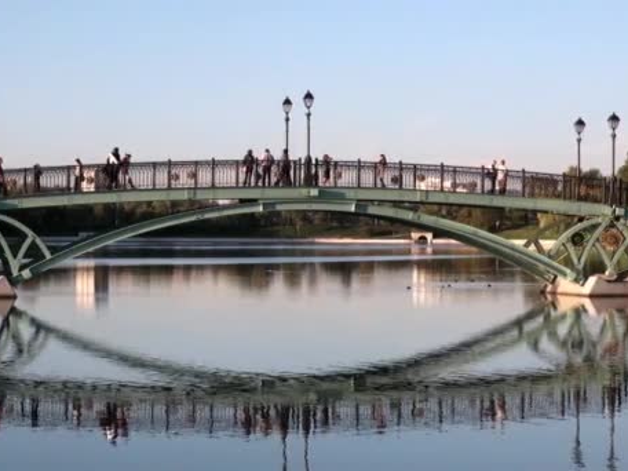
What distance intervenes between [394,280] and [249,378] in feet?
123

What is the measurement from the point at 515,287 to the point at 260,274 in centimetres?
1464

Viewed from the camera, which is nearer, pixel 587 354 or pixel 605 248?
pixel 587 354

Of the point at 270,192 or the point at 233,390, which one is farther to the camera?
the point at 270,192

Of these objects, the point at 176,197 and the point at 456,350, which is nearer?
the point at 456,350

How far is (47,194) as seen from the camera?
1798 inches

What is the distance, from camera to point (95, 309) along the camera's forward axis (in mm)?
46846

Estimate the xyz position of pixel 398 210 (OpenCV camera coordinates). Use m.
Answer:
(2.64, -0.79, 46.32)

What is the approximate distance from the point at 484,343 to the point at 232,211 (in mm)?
11863

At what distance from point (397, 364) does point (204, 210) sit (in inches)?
601

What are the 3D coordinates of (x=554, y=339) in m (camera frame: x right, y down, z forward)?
(6.04, 2.61, 37.46)

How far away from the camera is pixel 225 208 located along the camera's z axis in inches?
1799

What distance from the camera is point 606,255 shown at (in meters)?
48.3

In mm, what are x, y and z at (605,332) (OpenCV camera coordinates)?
(7503, 2501, 38420)

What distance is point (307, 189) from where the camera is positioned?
45.4 meters

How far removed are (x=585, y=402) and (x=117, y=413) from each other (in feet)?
26.5

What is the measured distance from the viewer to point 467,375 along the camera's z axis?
99.1 feet

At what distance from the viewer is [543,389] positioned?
28.0 meters

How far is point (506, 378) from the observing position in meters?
29.9

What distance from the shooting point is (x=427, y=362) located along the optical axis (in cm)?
3232

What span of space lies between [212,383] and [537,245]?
79.7 feet

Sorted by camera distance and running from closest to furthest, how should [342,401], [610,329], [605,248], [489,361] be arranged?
1. [342,401]
2. [489,361]
3. [610,329]
4. [605,248]

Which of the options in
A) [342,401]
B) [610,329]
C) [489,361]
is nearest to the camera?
[342,401]
